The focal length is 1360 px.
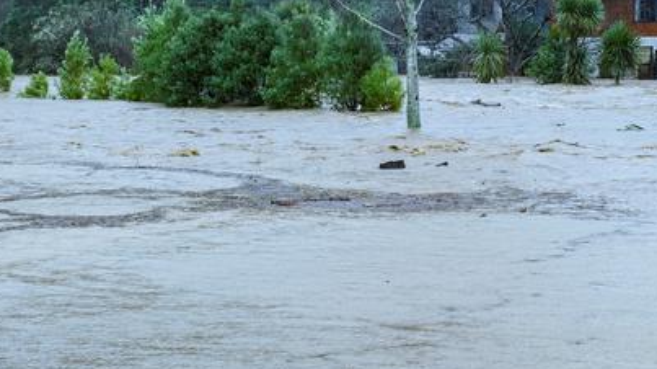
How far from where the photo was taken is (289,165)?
2177cm

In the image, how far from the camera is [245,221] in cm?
1520

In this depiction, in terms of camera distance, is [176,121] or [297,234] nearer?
[297,234]

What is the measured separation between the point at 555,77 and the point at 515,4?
34.3 ft

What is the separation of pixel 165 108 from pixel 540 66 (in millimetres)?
15890

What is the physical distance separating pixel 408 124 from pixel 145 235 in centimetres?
1526

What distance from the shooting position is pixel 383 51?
3537 centimetres

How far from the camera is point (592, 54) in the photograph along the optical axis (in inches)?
1950

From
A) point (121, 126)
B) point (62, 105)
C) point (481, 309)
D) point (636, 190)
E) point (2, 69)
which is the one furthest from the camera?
point (2, 69)

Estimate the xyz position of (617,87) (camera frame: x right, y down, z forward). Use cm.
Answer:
(957, -321, 4501)

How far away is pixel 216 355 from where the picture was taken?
860 centimetres

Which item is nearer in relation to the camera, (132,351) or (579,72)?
(132,351)

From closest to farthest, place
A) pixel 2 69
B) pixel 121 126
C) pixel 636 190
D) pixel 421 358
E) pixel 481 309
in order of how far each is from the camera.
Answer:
pixel 421 358 → pixel 481 309 → pixel 636 190 → pixel 121 126 → pixel 2 69

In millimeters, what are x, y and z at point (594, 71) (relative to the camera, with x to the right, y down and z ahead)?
(9665, -4119, 49360)

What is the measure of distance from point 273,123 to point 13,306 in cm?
2158

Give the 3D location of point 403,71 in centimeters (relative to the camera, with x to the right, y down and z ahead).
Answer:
(341, -516, 6195)

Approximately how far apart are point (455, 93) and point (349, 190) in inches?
966

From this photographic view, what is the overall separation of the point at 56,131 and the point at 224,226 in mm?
16161

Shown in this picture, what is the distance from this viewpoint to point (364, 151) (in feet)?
78.1

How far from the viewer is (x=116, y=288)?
11059 millimetres

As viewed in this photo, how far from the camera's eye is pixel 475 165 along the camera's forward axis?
20829mm

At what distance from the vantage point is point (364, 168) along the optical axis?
68.7 ft

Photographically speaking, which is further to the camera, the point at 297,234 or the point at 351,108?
the point at 351,108
